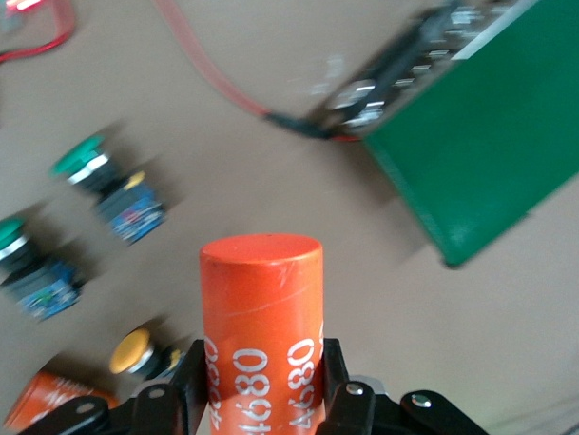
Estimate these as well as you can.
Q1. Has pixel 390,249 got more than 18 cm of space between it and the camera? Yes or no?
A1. yes

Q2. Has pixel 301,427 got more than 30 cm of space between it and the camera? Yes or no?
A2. no

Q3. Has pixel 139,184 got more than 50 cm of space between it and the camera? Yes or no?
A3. no

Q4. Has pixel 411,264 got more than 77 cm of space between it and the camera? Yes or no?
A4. no

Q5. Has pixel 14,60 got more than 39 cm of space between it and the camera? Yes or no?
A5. no

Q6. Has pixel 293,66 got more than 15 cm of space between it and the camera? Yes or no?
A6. yes

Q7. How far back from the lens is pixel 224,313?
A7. roughly 12 cm

